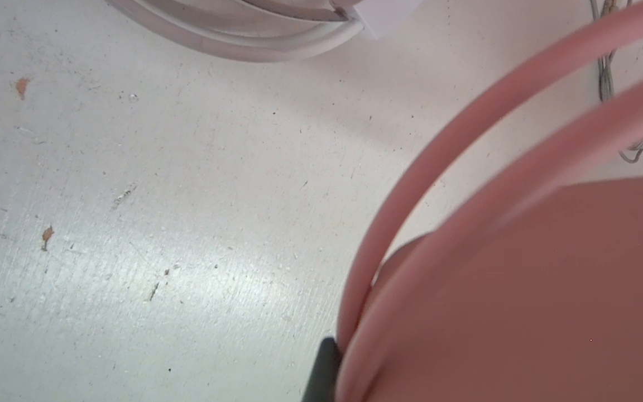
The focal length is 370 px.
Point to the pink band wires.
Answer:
[445, 144]

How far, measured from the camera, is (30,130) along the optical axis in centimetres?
16.5

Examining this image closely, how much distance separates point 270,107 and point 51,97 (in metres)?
0.10

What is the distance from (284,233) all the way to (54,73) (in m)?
0.14

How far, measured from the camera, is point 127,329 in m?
0.22

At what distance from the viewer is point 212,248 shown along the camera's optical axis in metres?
0.22

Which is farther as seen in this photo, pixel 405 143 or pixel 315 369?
pixel 405 143

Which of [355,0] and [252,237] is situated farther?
[252,237]

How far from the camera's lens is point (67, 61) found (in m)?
0.16

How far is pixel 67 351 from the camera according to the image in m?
0.21

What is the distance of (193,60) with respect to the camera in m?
0.18

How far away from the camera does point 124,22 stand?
6.46 inches

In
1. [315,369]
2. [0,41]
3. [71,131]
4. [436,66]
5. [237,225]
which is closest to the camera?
[315,369]

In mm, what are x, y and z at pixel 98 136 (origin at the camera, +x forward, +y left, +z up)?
(177, 101, 29)

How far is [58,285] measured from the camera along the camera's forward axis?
7.63 inches

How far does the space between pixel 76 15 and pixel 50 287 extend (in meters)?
0.12

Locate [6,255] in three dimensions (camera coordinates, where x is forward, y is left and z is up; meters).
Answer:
(0.179, 0.137, -0.021)

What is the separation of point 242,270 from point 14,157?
4.83 inches
